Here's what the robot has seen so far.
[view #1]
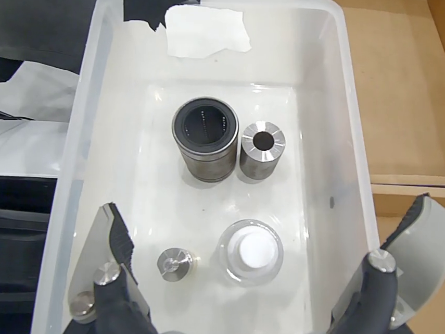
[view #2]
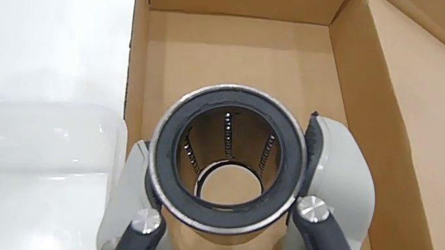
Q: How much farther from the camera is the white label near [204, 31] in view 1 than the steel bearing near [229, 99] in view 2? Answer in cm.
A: 11.1 cm
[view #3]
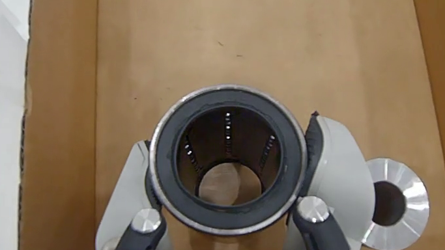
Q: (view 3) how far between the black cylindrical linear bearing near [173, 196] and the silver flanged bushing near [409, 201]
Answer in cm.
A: 9.6 cm
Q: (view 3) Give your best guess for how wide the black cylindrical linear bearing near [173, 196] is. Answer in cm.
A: 5.1 cm
